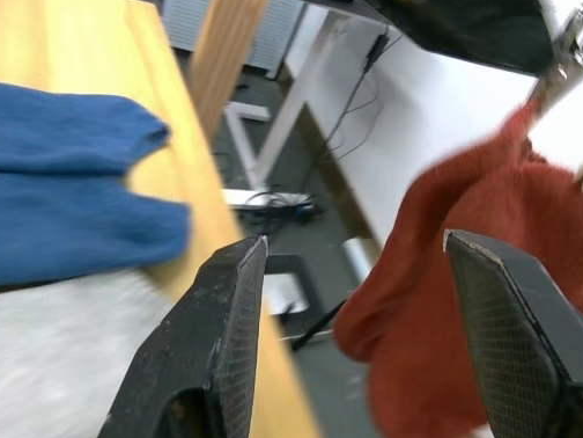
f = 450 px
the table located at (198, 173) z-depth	16 inches
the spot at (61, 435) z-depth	9 inches
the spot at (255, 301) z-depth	4 inches
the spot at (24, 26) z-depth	19 inches
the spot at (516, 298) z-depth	3 inches
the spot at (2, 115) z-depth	14 inches
